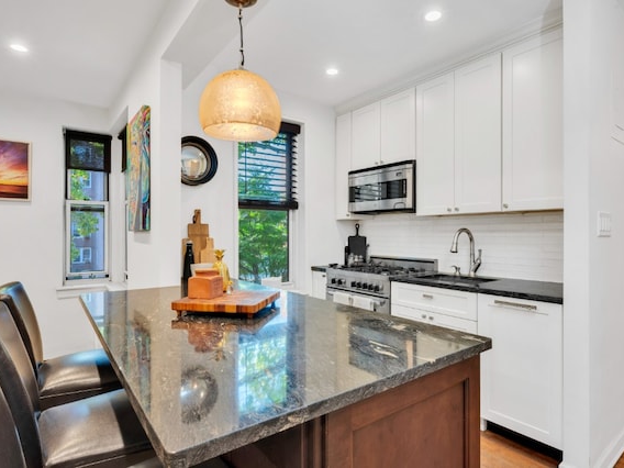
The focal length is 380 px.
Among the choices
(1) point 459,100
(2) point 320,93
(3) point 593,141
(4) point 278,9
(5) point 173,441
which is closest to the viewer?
(5) point 173,441

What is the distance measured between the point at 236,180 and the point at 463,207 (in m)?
1.94

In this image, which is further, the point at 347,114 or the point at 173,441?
the point at 347,114

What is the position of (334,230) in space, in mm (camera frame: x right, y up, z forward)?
(243, 41, 4110)

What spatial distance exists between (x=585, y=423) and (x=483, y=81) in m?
2.25

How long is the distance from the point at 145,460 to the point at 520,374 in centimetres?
207

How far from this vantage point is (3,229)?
3.49 m

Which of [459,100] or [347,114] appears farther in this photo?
[347,114]

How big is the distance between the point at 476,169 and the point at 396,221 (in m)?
1.08

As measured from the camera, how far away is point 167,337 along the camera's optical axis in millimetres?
1224

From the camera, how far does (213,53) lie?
2.34 metres

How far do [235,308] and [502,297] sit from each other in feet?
5.45

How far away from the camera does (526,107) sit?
255cm

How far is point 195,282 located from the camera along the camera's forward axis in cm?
162

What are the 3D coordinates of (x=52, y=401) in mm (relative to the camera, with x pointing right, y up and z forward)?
(-1032, -666, 1506)

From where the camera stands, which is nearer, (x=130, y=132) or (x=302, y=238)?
(x=130, y=132)

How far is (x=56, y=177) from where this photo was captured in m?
3.75

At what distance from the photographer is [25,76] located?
316cm

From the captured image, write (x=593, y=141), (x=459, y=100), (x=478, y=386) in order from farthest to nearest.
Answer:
(x=459, y=100) > (x=593, y=141) > (x=478, y=386)

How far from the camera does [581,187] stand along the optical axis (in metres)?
1.86

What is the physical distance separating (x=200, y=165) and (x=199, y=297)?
1.90m

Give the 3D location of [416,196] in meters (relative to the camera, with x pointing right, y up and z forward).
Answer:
(0.91, 0.33, 3.30)

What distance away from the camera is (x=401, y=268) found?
11.8 ft
